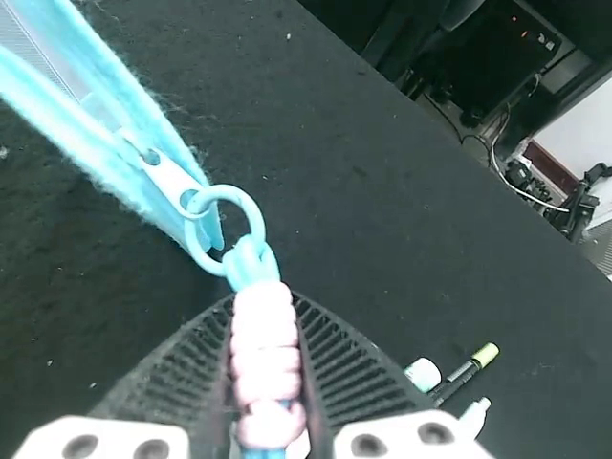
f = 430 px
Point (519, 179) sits 1523 millimeters from the camera.
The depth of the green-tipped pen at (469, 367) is 335 millimeters.
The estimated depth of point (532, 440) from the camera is 327 millimeters.
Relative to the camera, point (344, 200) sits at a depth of 366 millimeters.
